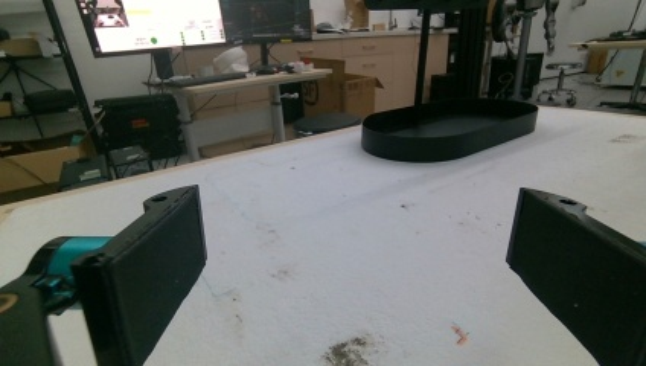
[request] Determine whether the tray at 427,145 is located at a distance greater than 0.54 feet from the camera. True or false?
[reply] true
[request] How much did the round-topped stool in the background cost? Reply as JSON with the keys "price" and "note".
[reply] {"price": null, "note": "The price can't be told from the photo."}
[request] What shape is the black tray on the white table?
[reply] It is a long oval with rounded ends.
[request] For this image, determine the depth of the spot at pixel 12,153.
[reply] It's roughly 7.0 feet from the lens.
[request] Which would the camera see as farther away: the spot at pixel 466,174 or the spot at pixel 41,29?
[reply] It would be the spot at pixel 41,29.
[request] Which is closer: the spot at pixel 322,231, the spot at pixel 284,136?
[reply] It's the spot at pixel 322,231.
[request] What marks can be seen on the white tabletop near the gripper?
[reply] The tabletop has dark smudges and a small orange-red mark.
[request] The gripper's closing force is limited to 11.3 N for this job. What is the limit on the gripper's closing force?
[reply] The closing force is limited to 11.3 N.
